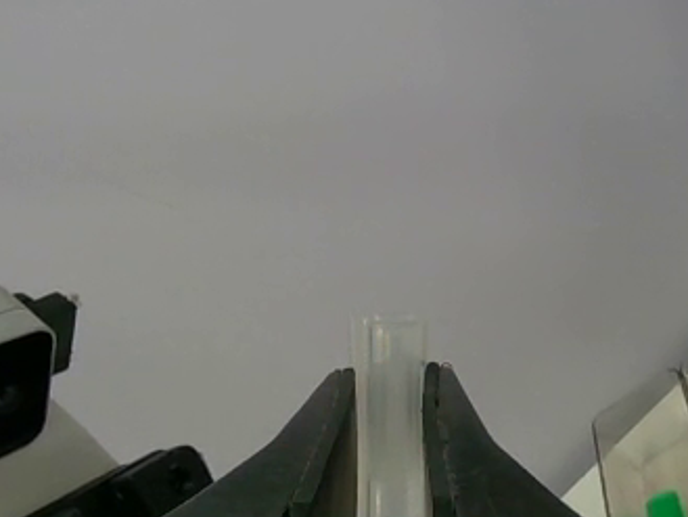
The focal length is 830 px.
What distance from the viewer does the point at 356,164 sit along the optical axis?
2.013ft

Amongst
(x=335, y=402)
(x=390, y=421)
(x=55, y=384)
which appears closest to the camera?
(x=335, y=402)

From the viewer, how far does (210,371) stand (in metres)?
0.630

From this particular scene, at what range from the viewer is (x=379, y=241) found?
24.72 inches

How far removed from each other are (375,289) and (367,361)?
48.7cm

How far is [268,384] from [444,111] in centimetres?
24.5

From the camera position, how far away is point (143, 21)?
0.575 metres

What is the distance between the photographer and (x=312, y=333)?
63.5cm

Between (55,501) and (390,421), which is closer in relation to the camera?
(390,421)

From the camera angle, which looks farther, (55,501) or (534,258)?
(534,258)

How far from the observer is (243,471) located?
0.098 meters

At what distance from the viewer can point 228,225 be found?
24.03 inches

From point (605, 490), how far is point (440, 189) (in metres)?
0.251

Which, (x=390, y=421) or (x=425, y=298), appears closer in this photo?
(x=390, y=421)

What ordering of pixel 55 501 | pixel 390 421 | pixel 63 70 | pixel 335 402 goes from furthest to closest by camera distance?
pixel 63 70 → pixel 55 501 → pixel 390 421 → pixel 335 402

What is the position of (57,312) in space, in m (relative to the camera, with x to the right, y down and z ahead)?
(-0.076, 0.015, 0.227)

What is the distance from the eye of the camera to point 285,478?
0.312ft

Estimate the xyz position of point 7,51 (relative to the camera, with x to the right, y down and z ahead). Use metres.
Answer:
(-0.220, -0.136, 0.566)

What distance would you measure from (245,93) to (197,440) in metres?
0.263

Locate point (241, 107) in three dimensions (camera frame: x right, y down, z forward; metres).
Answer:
(-0.071, -0.106, 0.595)

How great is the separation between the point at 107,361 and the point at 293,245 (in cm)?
15.9

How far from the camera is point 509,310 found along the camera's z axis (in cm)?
65.2

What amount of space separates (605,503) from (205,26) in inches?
17.23
